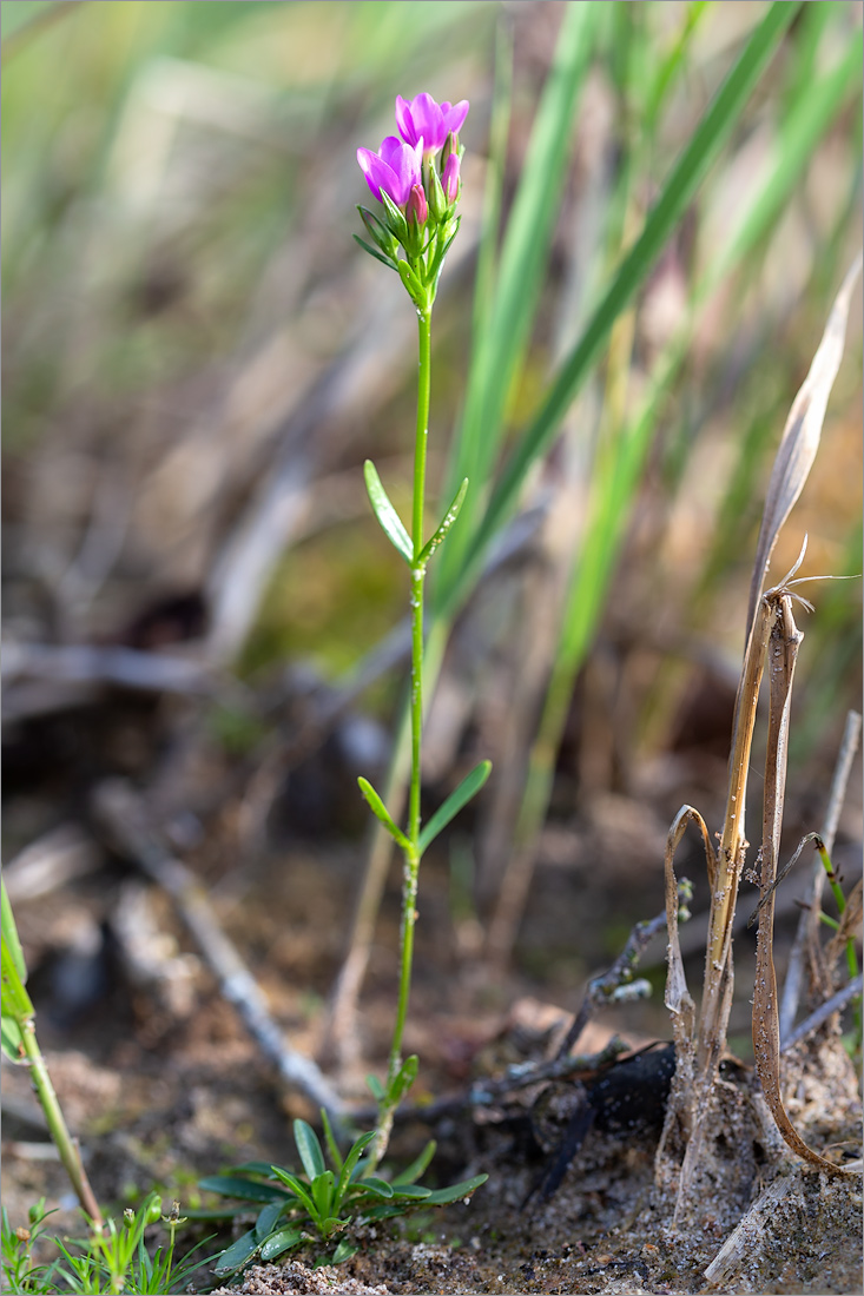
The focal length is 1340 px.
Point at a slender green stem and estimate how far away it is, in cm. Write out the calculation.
Pixel: (415, 725)
Endpoints: (383, 1152), (428, 310)
Apparent span = √((428 − 383)² + (1152 − 310)²) = 843 px
Physical span ≈ 10.6 cm
Distance = focal length × physical span / apparent span = 1340 × 10.6 / 843 = 16.8 cm
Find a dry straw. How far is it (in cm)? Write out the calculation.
Pixel: (732, 840)
Endpoints: (680, 1209), (855, 263)
Apparent span = √((855 − 680)² + (1209 − 263)²) = 962 px
Physical span ≈ 11.2 cm
Distance = focal length × physical span / apparent span = 1340 × 11.2 / 962 = 15.6 cm
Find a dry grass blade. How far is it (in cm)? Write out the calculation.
Pixel: (769, 870)
Endpoints: (780, 594), (784, 1138)
Apparent span = √((784 − 780)² + (1138 − 594)²) = 544 px
Physical span ≈ 6.2 cm
Distance = focal length × physical span / apparent span = 1340 × 6.2 / 544 = 15.3 cm
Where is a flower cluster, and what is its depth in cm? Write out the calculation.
Pixel: (416, 192)
Endpoints: (416, 306), (424, 93)
Apparent span = √((424 − 416)² + (306 − 93)²) = 213 px
Physical span ≈ 2.3 cm
Distance = focal length × physical span / apparent span = 1340 × 2.3 / 213 = 14.5 cm
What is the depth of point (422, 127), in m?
0.146
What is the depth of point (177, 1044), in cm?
23.8
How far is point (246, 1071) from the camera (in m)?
0.229
